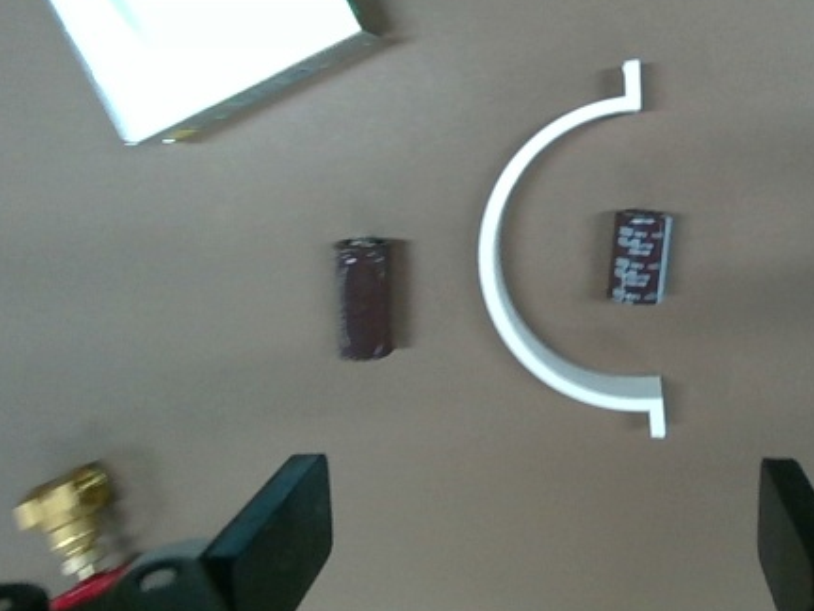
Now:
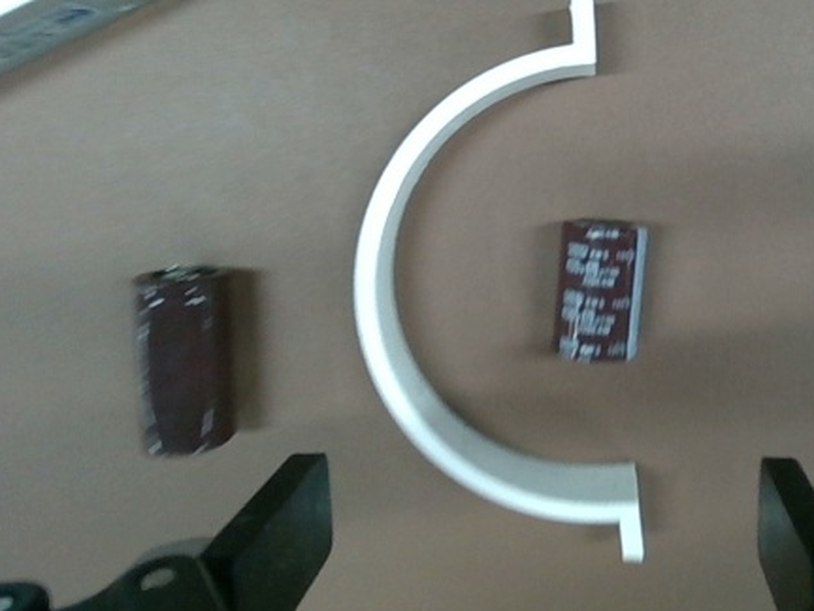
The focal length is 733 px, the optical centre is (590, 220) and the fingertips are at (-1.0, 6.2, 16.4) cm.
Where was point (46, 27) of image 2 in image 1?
[280, 80]
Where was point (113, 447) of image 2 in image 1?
[311, 356]
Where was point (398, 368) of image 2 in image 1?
[504, 309]
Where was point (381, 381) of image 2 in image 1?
[493, 317]
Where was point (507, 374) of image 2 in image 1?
[576, 312]
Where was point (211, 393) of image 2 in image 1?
[382, 322]
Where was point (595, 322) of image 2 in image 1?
[636, 279]
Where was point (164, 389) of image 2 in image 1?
[353, 318]
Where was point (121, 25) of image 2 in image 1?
[321, 76]
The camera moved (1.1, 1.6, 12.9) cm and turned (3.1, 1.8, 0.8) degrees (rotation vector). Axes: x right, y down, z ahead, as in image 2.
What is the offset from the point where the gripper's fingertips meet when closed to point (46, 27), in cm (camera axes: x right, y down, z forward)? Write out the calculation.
Match in image 1: (280, 80)
Lens distortion: small
Without the rotation = (280, 80) rotated by (-3.1, -1.8, -0.8) degrees = (254, 124)
Shift in x = 254 - 46 = 208 px
Pixels from centre = 254 - 590 = -336 px
Depth = (focal length * move right - pixels from centre * move ahead) / shift = (733 * 1.1 - (-336) * 12.9) / 208 = (806.3 - (-4334.4)) / 208 = 5140.7 / 208 = 24.7 cm
Right of the camera ≈ -18.6 cm
Down from the camera ≈ -6.6 cm
Offset = (right, down, depth) - fingertips = (-18.6, -6.6, 24.7) - (-1.0, 6.2, 16.4) = (-17.6, -12.8, 8.3) cm
Would the fingertips close on that exact spot? no
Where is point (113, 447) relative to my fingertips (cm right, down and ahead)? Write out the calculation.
Match in image 1: (311, 356)
Lens distortion: small
Without the rotation = (311, 356) rotated by (-3.1, -1.8, -0.8) degrees = (283, 404)
Shift in x = 283 - 113 = 170 px
Pixels from centre = 283 - 590 = -307 px
Depth = (focal length * move right - pixels from centre * move ahead) / shift = (733 * 1.1 - (-307) * 12.9) / 170 = (806.3 - (-3960.3)) / 170 = 4766.6 / 170 = 28.0 cm
Right of the camera ≈ -18.4 cm
Down from the camera ≈ 8.8 cm
Offset = (right, down, depth) - fingertips = (-18.4, 8.8, 28.0) - (-1.0, 6.2, 16.4) = (-17.4, 2.6, 11.6) cm
Would the fingertips close on that exact spot? no
